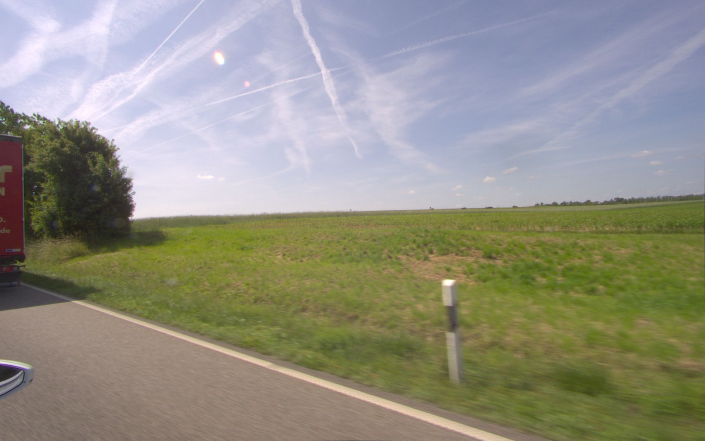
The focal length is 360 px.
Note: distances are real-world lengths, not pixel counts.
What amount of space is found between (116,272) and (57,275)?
164cm

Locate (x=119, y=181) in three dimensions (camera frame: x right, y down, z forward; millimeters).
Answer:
(-12711, -2409, 19640)

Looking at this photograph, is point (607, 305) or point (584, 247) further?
point (584, 247)

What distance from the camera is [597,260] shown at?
12984 mm

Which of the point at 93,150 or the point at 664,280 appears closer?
the point at 664,280

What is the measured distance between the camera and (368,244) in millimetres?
16090

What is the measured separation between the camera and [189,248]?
16663mm

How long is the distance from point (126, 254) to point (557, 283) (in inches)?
656

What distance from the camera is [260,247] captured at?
55.5 feet

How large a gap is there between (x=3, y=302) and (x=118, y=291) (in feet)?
7.59

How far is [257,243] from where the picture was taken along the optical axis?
17.5m

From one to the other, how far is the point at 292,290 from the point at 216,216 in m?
40.9

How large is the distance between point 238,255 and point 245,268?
325cm

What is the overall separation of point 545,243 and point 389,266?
7.58 metres

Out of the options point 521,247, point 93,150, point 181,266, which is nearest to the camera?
point 181,266

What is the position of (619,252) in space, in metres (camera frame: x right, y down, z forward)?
(10.23, 0.93, 13.81)

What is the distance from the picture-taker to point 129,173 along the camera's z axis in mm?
20108

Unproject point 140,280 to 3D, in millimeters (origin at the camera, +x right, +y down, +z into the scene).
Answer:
(-6170, 1502, 10479)

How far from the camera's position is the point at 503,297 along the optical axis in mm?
7847

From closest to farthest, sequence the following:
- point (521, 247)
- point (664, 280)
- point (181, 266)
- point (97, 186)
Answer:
point (664, 280)
point (181, 266)
point (521, 247)
point (97, 186)

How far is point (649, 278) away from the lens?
10179mm

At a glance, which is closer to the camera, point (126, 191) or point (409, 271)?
point (409, 271)

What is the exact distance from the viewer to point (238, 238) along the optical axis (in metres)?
19.3
